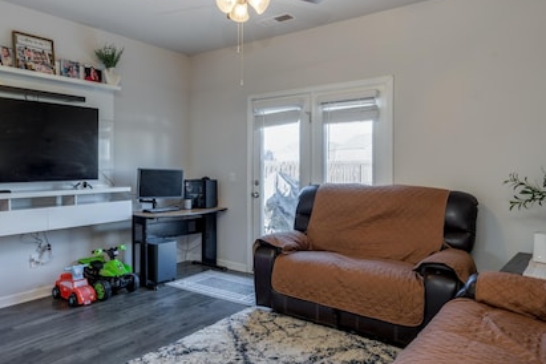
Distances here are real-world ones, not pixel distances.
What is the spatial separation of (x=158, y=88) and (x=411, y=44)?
2.83 metres

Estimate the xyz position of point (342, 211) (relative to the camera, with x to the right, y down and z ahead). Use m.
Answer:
(0.59, 0.25, 3.70)

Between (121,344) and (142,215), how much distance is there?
60.0 inches

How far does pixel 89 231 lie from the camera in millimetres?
4064

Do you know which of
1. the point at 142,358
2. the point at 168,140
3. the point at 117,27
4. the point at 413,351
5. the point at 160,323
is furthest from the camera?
the point at 168,140

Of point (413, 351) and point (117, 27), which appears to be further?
point (117, 27)

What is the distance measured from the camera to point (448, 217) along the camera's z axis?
336 centimetres

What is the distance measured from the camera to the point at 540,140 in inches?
132

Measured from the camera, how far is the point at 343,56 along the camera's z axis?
4.13 metres

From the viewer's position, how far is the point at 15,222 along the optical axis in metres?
3.12

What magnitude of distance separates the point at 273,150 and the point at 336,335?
87.1 inches

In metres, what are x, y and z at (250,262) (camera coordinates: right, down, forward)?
(-0.29, 0.93, 4.80)

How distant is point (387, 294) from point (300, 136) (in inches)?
80.9

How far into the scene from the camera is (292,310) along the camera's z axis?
3296 millimetres

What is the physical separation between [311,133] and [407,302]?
2.08 m

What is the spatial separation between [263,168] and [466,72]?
220 centimetres

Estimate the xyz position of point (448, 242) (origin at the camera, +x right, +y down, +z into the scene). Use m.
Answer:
(1.33, 0.46, 3.36)

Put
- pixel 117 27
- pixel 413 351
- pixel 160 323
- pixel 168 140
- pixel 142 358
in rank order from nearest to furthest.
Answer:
pixel 413 351, pixel 142 358, pixel 160 323, pixel 117 27, pixel 168 140

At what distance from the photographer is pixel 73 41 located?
12.6ft

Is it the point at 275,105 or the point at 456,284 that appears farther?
the point at 275,105

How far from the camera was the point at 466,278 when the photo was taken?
2855mm

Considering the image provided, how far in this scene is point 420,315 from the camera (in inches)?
109

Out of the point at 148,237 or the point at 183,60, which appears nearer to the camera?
the point at 148,237
